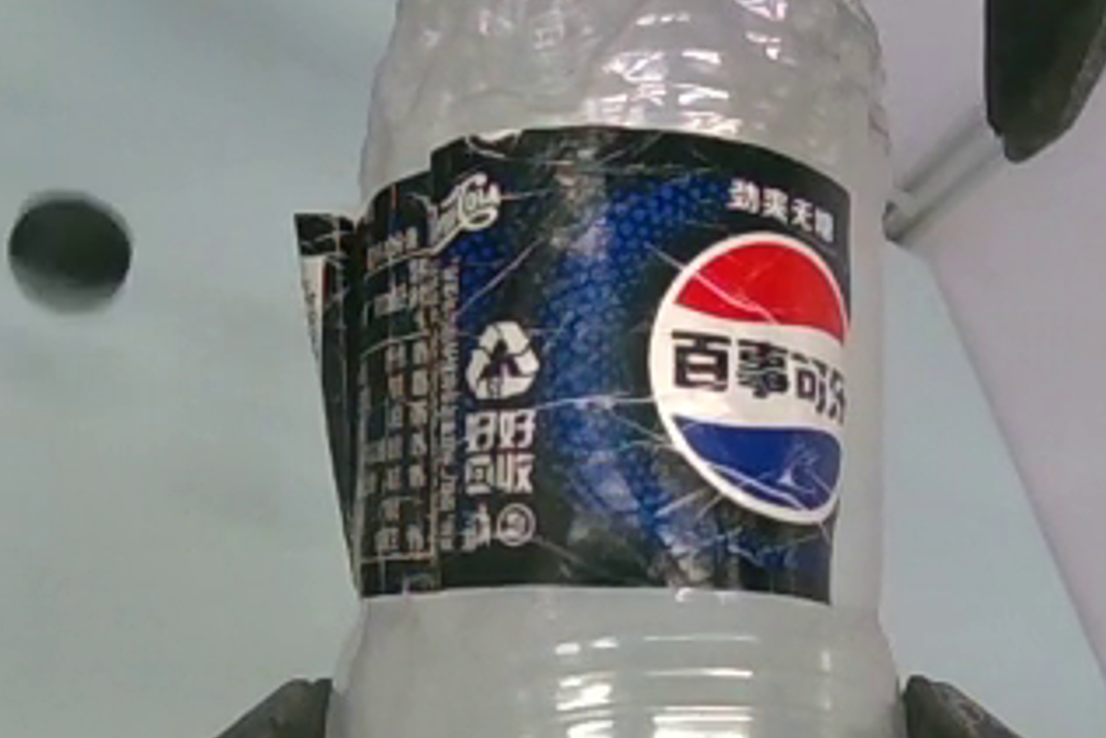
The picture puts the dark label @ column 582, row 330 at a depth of 12.0 cm.
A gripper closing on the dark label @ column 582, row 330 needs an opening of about 5.1 cm.
